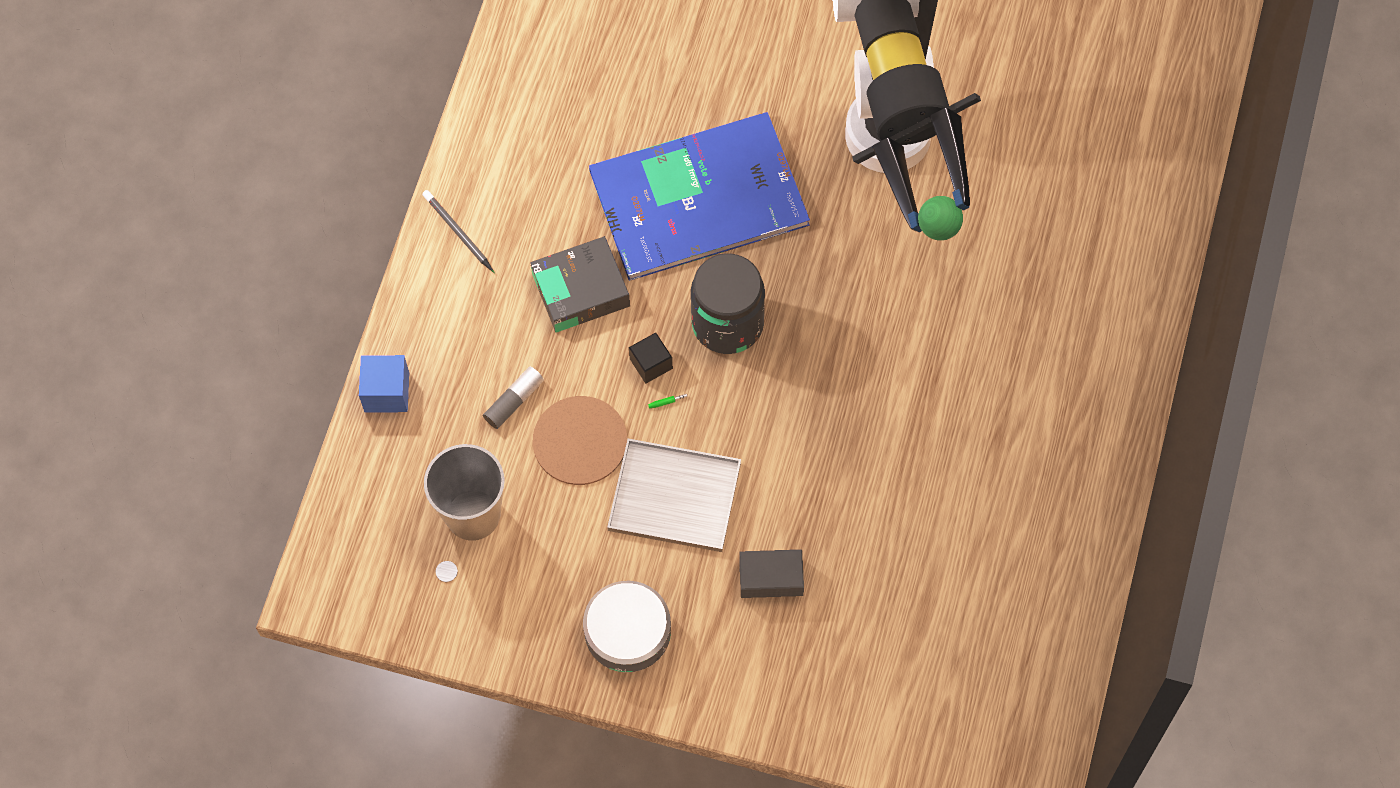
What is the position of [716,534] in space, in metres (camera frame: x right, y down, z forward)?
(0.016, 0.140, 2.558)

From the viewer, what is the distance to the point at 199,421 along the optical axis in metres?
3.28

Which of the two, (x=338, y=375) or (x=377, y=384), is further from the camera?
(x=338, y=375)

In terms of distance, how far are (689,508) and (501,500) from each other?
194 millimetres

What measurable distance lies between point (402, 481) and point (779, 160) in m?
0.52

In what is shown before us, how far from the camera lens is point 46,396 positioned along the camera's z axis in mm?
3293

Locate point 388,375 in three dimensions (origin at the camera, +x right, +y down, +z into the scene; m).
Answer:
(-0.313, -0.019, 2.585)

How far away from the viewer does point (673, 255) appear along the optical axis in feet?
8.75

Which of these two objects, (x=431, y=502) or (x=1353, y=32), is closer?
(x=431, y=502)

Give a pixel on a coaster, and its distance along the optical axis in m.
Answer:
[579,440], 2.598 m

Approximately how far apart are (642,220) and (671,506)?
31.6 centimetres

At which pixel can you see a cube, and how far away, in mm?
(650,358), 2601 mm

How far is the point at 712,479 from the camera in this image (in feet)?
8.47

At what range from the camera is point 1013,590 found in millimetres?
2535

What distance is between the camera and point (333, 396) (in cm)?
328.8

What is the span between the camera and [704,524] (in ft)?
8.41

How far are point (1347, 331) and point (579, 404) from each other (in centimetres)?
118.3

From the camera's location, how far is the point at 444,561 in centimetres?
255.2
